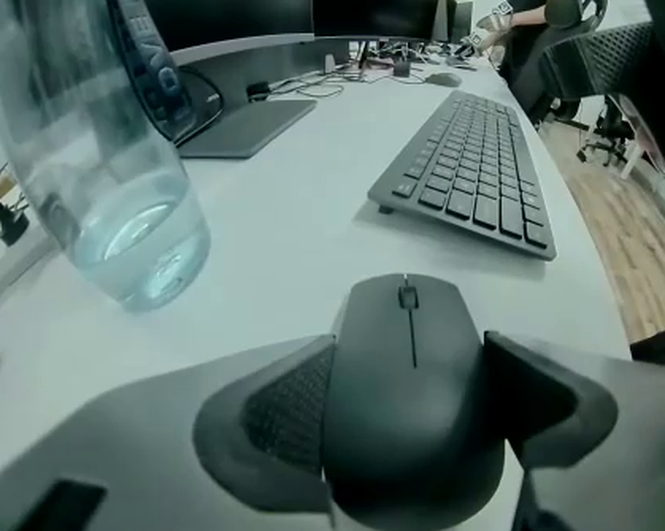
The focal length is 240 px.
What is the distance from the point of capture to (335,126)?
30.1 cm

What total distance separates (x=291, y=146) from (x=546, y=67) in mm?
264

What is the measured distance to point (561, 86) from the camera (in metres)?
0.048

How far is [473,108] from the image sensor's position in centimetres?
27.2

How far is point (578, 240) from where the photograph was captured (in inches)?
4.94

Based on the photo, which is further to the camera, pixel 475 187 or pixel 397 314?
pixel 475 187

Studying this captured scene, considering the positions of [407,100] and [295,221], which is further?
[407,100]

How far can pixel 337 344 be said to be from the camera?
0.103 m

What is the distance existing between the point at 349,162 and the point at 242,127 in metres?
0.187

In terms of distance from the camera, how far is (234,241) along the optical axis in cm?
17.5

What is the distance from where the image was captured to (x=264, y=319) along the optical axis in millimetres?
134

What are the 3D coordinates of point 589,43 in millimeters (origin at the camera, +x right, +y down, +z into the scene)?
(94, -86, 32)

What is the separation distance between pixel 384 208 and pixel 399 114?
25.2cm

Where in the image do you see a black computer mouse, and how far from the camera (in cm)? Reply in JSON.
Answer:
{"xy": [410, 397], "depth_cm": 7.7}

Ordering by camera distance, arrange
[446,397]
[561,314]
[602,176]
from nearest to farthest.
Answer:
1. [446,397]
2. [561,314]
3. [602,176]

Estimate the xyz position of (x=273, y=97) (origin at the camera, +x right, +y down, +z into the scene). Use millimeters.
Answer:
(-142, -340, 439)

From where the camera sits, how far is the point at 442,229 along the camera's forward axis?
0.156m

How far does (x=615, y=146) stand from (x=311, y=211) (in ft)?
11.987
